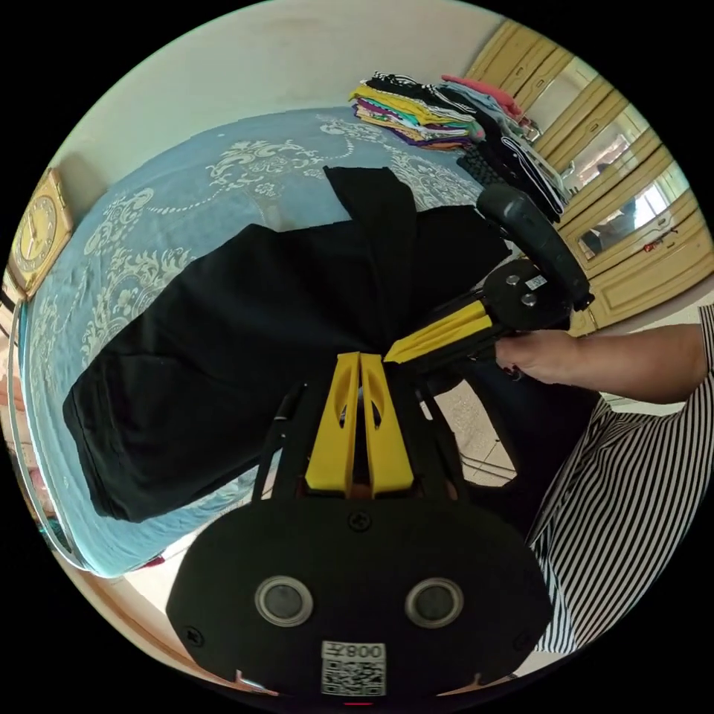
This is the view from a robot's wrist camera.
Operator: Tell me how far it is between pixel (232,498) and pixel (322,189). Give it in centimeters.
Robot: 58.3
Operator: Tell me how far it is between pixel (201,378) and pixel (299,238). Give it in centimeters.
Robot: 25.4
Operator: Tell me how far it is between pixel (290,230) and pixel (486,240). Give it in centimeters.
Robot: 47.7
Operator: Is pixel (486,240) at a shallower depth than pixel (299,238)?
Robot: No
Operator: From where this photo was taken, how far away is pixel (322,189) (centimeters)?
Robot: 35.2
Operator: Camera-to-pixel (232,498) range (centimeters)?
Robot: 22.2
